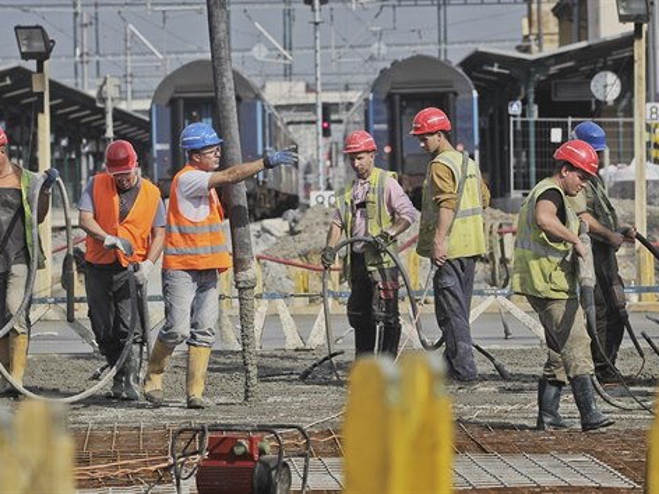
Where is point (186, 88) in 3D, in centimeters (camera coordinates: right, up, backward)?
(-280, 310, -3330)

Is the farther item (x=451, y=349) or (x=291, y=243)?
(x=291, y=243)

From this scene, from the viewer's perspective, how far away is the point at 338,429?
9110 millimetres

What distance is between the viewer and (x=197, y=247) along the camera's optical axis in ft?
34.6

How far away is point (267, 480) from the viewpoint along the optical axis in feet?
19.8

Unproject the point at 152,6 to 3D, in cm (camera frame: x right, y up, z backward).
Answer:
(-571, 778, -5501)

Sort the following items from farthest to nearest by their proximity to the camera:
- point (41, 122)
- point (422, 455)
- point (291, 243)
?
point (291, 243) > point (41, 122) > point (422, 455)

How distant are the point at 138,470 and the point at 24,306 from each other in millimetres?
3701

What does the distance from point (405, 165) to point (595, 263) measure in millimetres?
22490

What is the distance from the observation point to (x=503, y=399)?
10716mm

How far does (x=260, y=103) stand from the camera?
33.8 metres

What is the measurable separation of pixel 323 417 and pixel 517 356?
457 centimetres

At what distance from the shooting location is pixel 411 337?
14.2m

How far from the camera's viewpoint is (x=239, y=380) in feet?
41.0

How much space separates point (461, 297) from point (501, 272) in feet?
44.6

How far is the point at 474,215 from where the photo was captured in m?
11.7

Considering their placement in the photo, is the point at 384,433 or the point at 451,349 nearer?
the point at 384,433

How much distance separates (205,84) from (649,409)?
2414 cm

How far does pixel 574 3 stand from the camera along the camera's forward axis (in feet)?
200

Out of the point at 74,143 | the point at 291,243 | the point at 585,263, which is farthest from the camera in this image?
the point at 74,143

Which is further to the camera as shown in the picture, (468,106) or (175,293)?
(468,106)

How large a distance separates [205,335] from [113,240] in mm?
862

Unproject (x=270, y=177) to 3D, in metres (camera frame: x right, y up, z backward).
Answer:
(-1.33, 1.55, -38.28)
